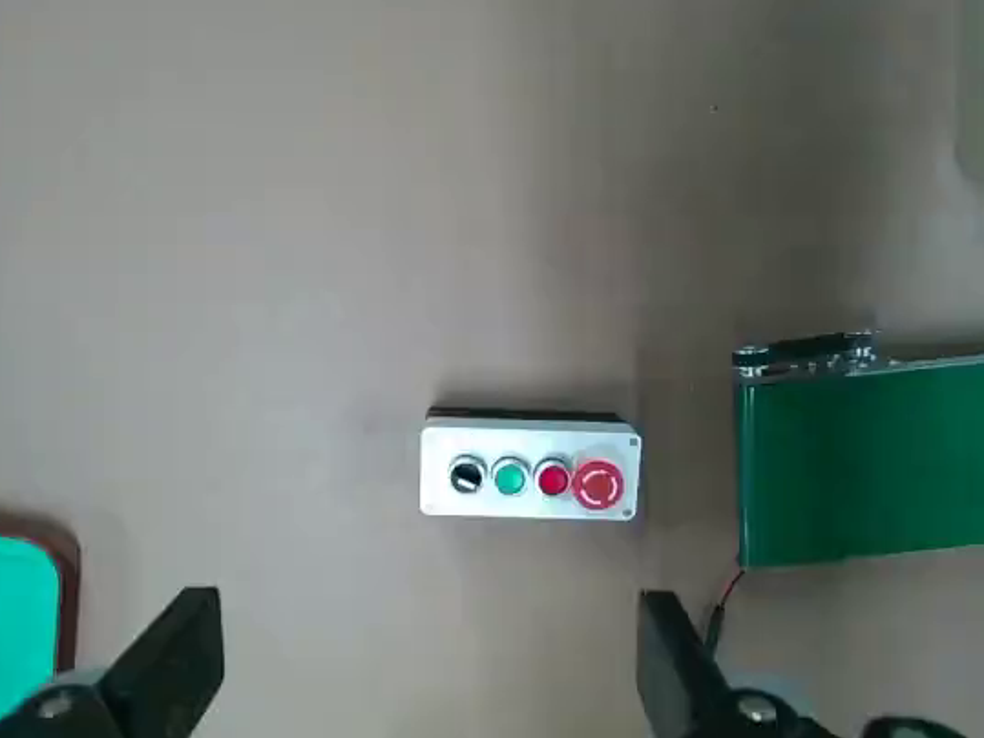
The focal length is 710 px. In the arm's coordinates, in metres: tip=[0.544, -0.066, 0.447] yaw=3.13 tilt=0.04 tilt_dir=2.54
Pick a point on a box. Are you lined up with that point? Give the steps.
Box: pixel (528, 472)
Where the gripper would land: (452, 352)
Gap right in the picture ≈ 0.057 m
Gap up in the picture ≈ -0.083 m
Picture right, in the arm's axes = (cos(yaw), sin(yaw)) = (cos(3.13), sin(3.13)) = (-1.000, 0.012)
Picture up, in the arm's axes = (-sin(yaw), cos(yaw)) = (-0.012, -1.000)
Move = gap right × picture right + gap up × picture up = 0.057 × (-1.000, 0.012) + (-0.083) × (-0.012, -1.000) = (-0.056, 0.084) m
Target = tip + move = (0.544, -0.066) + (-0.056, 0.084) = (0.488, 0.018) m
Length of the move = √((-0.056)² + 0.084²) = 0.101 m
Lined up (within 0.02 m)? 0.101 ≥ 0.02, so no
